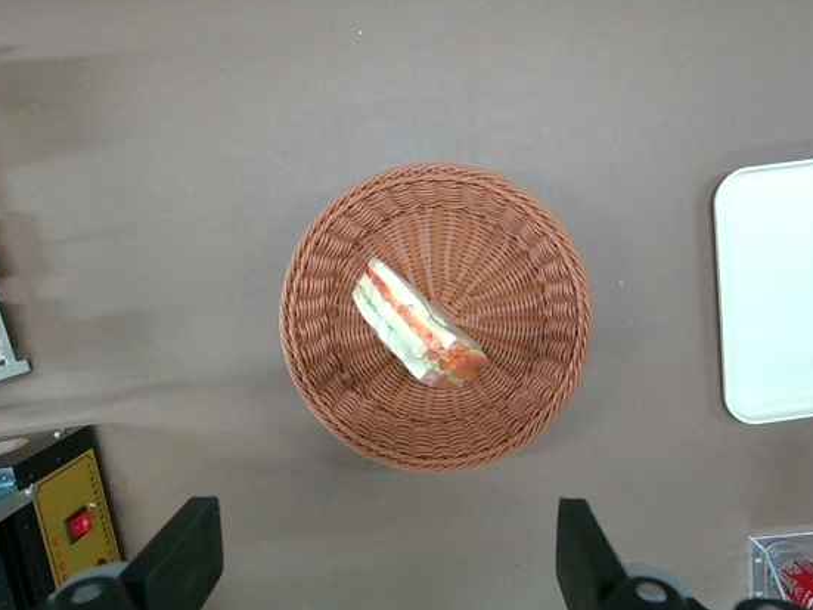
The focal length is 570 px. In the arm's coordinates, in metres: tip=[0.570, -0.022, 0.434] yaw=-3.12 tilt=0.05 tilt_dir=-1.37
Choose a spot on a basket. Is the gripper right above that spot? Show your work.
Basket: pixel (331, 390)
Spot straight below the gripper: (422, 342)
Error right in the image ~ -0.094 m
Error up in the image ~ -0.061 m
Image right, in the arm's axes = (cos(yaw), sin(yaw)) = (cos(-3.12), sin(-3.12)) = (-1.000, -0.022)
Image up, in the arm's axes = (-sin(yaw), cos(yaw)) = (0.022, -1.000)
Move = error right * image right + error up * image up = -0.094 * (-1.000, -0.022) + (-0.061) * (0.022, -1.000) = (0.093, 0.063) m
New position = tip + move = (0.570, -0.022) + (0.093, 0.063) = (0.663, 0.041) m
Distance to move = sqrt(0.093**2 + 0.063**2) = 0.112 m
Lined up (within 0.02 m)? 0.112 >= 0.02, so no
